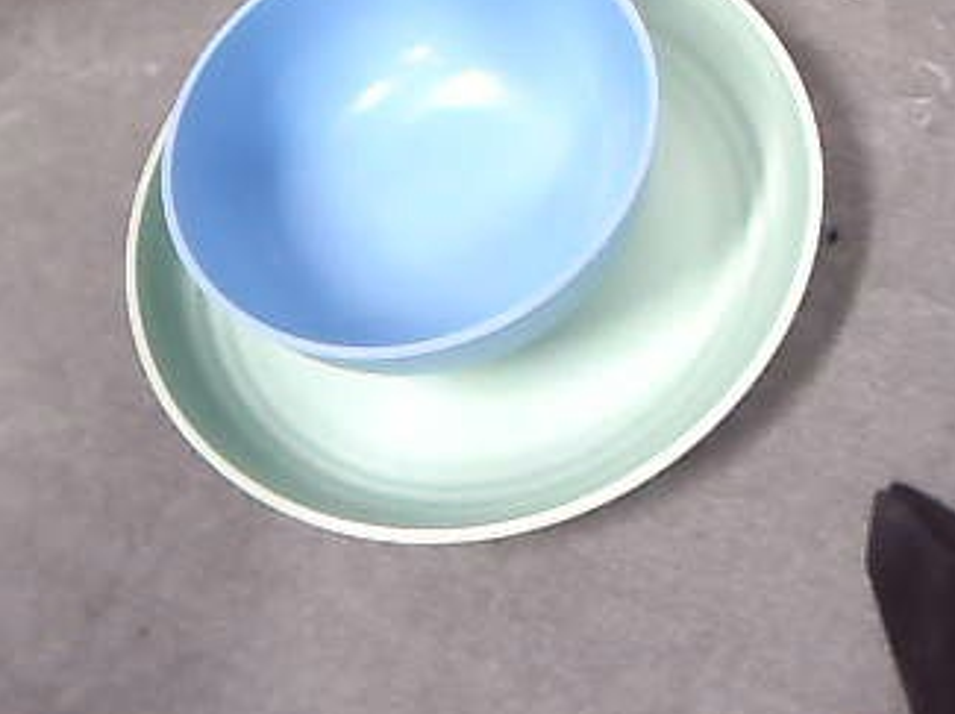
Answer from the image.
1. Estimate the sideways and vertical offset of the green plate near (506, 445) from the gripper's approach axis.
31 millimetres right, then 116 millimetres down
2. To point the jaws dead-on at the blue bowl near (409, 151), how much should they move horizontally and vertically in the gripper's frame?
6 millimetres right, then 59 millimetres down
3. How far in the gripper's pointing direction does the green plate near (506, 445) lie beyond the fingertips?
206 millimetres
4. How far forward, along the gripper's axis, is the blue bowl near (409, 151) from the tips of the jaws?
288 millimetres
